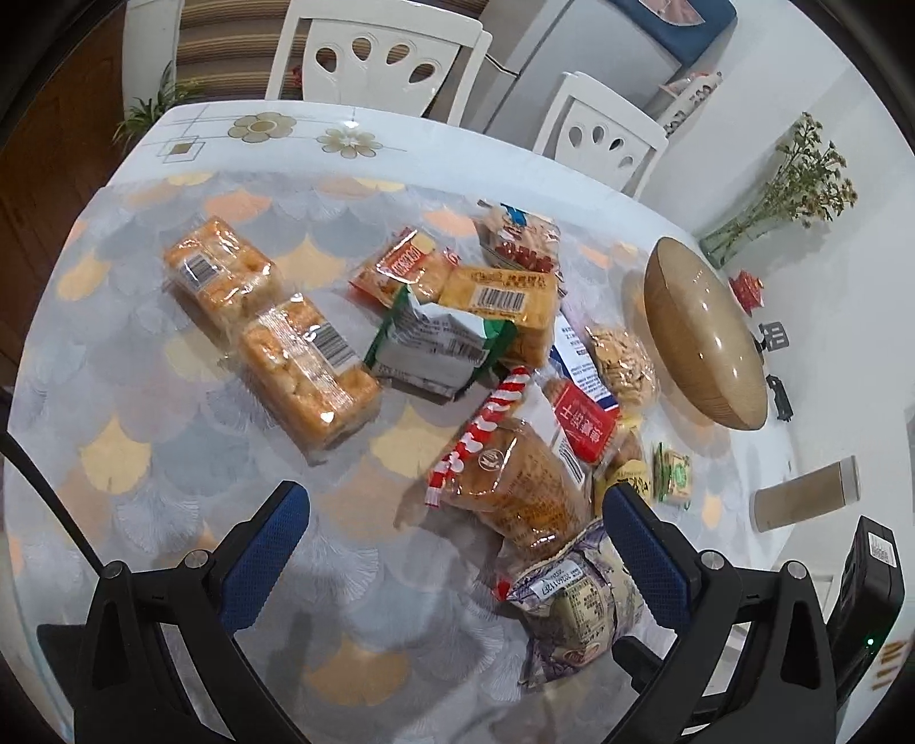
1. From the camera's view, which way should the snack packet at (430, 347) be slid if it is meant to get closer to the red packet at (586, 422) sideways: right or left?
Right
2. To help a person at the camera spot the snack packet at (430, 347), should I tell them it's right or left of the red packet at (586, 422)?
Left
